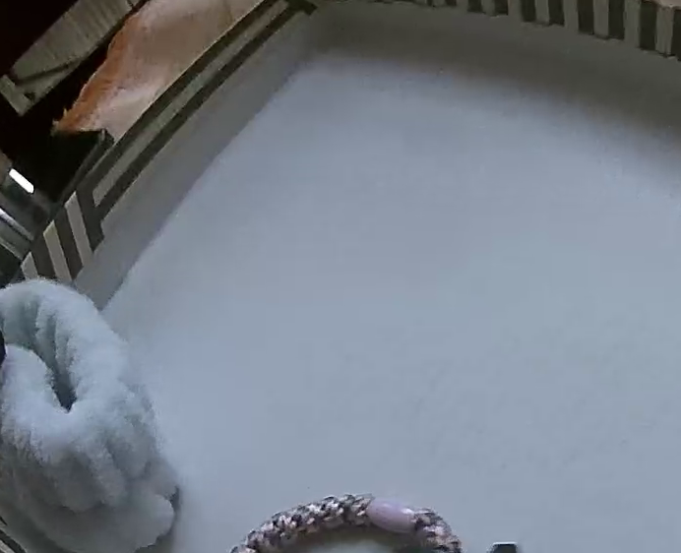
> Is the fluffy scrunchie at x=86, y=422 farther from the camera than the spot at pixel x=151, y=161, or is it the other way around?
the spot at pixel x=151, y=161
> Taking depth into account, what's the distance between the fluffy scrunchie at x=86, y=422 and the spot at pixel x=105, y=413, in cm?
0.5cm
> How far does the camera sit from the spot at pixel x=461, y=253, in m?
0.160m
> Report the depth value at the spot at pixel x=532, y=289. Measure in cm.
14.7cm
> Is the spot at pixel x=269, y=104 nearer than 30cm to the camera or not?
yes
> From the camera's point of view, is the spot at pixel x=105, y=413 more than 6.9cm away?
yes
